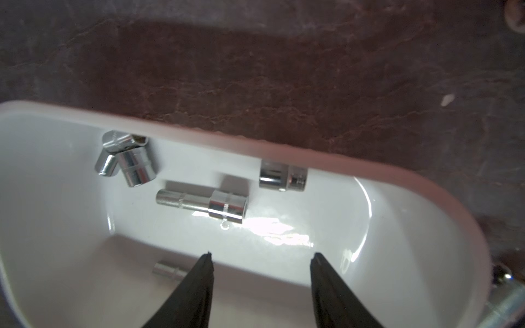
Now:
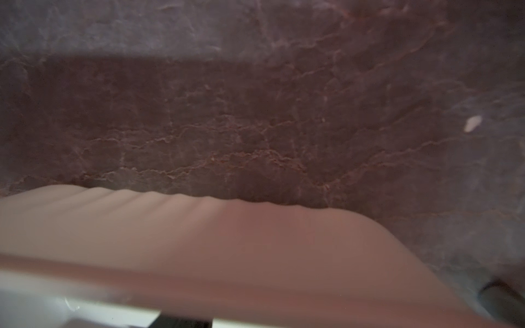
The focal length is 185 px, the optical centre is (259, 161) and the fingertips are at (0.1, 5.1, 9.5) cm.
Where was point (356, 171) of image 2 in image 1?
[355, 130]
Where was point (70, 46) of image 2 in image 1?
[154, 14]
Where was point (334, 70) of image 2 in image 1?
[346, 49]
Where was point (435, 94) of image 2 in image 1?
[421, 74]
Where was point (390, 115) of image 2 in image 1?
[385, 88]
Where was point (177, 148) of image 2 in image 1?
[221, 99]
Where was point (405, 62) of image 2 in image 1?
[400, 48]
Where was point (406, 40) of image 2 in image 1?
[402, 31]
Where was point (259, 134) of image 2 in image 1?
[285, 94]
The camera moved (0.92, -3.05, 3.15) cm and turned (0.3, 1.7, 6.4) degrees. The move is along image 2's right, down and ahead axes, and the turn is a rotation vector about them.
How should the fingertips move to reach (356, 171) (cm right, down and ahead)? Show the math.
Match in image 1: (355, 130)
Lens distortion: small
Corrected for the turn = (355, 130) rotated by (-0.3, -1.7, -6.4) degrees = (344, 121)
Disparity in y = 121 - 171 = -50 px
Pixels from centre = 121 - 161 = -40 px
Depth = (focal length * move down - pixels from centre * move ahead) / disparity = (185 * (-3.05) - (-40) * 3.15) / (-50) = (-564.25 - (-126)) / (-50) = -438.25 / (-50) = 8.8 cm
Right of the camera = (x - centre x) * depth / focal length = (356 - 259) * 8.8 / 185 = 4.6 cm
Down from the camera = (y - centre y) * depth / focal length = (171 - 161) * 8.8 / 185 = 0.5 cm
From the fingertips = (right, down, depth) - fingertips = (4.6, 0.5, 8.8) - (0.1, 5.1, 9.5) = (4.5, -4.6, -0.7) cm
Between the fingers? no
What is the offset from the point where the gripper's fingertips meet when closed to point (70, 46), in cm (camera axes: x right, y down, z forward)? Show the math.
Match in image 1: (154, 14)
Lens distortion: small
Corrected for the turn = (154, 14) rotated by (-0.3, -1.7, -6.4) degrees = (131, 26)
Disparity in x = 131 - 70 = 61 px
Pixels from centre = 131 - 259 = -128 px
Depth = (focal length * move right - pixels from centre * move ahead) / disparity = (185 * 0.92 - (-128) * 3.15) / 61 = (170.2 - (-403.2)) / 61 = 573.4 / 61 = 9.4 cm
Right of the camera: about -9.6 cm
Down from the camera: about -5.5 cm
From the fingertips = (right, down, depth) - fingertips = (-9.6, -5.5, 9.4) - (0.1, 5.1, 9.5) = (-9.7, -10.6, -0.1) cm
Between the fingers? no
